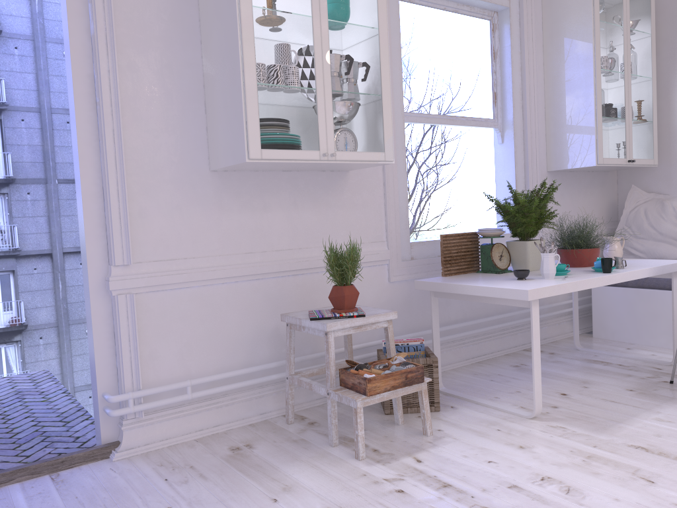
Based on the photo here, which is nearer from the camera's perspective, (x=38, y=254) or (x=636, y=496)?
(x=636, y=496)

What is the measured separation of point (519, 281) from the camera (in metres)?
2.89

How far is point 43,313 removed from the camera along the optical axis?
541 cm

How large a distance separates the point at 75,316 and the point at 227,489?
4007mm

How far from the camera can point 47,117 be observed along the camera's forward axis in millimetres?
5400

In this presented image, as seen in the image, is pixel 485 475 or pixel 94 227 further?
pixel 94 227

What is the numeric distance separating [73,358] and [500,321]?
398 centimetres

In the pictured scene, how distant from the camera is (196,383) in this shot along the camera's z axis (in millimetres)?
2700

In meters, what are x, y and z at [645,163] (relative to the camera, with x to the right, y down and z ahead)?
(2.26, -0.67, 4.32)

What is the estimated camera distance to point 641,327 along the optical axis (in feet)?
13.2

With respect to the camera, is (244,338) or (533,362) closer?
(533,362)

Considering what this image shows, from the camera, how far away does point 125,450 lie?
2.54 m

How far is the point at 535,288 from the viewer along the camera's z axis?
2609mm

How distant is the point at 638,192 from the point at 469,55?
5.88ft

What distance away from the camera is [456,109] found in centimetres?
395

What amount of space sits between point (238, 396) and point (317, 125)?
1365mm

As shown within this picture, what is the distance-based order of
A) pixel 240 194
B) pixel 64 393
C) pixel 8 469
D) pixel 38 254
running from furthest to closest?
pixel 38 254
pixel 64 393
pixel 240 194
pixel 8 469

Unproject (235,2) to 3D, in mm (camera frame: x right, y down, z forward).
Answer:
(-427, -1043, 2436)

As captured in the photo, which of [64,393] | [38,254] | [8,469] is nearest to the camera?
[8,469]

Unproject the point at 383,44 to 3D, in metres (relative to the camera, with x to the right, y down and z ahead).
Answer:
(0.22, -1.03, 2.88)

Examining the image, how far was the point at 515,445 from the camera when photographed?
243 centimetres

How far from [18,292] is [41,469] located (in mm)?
3403

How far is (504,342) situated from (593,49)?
206 cm
